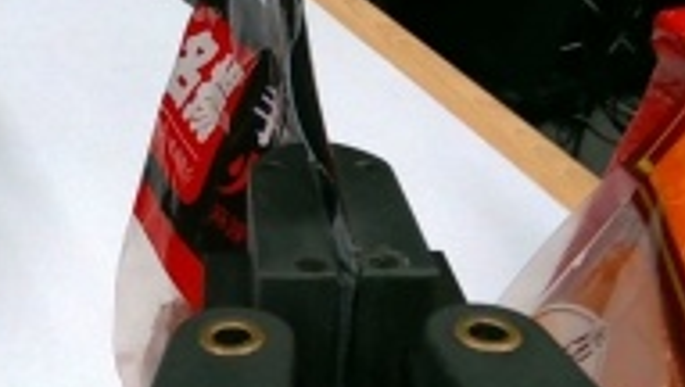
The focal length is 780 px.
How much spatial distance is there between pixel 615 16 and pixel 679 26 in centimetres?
176.0

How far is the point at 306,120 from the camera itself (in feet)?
0.386

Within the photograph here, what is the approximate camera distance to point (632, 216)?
23.4 centimetres

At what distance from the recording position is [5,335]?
327mm

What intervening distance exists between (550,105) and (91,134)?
1.559 m

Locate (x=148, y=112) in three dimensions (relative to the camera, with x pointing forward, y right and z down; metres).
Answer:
(0.474, -0.121, -0.050)

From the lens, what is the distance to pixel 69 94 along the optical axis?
18.42 inches

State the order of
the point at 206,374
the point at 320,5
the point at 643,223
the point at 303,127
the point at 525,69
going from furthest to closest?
the point at 525,69 > the point at 320,5 > the point at 643,223 > the point at 303,127 > the point at 206,374

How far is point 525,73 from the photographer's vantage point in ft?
5.887

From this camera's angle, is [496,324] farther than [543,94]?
No

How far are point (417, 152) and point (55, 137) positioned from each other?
223 millimetres

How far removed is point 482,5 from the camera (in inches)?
69.84

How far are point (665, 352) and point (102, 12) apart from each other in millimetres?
467

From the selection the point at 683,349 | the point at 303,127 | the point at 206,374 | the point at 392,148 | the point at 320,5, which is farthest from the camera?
the point at 320,5

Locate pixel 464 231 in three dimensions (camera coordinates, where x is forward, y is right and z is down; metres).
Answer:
(0.453, 0.067, 0.021)

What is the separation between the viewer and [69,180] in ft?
1.347

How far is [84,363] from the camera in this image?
0.326m

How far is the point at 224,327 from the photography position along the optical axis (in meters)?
0.071

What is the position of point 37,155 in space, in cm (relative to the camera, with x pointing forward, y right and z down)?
(41.9, -17.1, -2.1)

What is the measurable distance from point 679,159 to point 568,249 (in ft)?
0.144

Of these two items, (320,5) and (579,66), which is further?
(579,66)

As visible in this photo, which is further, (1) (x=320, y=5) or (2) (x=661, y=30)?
(1) (x=320, y=5)

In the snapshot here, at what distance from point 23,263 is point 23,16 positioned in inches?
9.50
